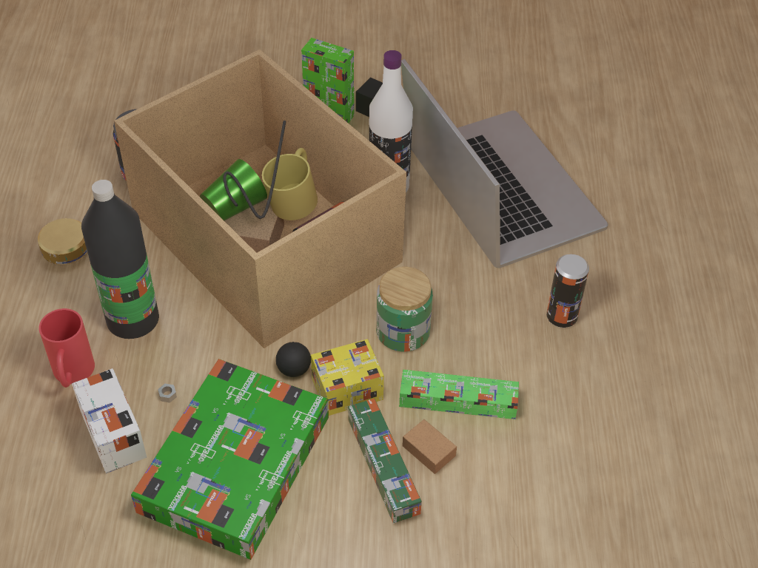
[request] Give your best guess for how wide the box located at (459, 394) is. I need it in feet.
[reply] 0.2 ft wide.
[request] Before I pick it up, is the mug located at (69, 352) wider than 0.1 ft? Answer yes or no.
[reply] Yes.
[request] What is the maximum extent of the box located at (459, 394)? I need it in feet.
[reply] Approximately 0.6 ft.
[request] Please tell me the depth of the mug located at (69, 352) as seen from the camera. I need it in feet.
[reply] Roughly 6.0 ft from the viewpoint.
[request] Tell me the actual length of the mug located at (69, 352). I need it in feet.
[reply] I'd put the mug located at (69, 352) at 0.4 ft.
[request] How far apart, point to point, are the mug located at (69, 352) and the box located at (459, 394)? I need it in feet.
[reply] About 2.0 ft.
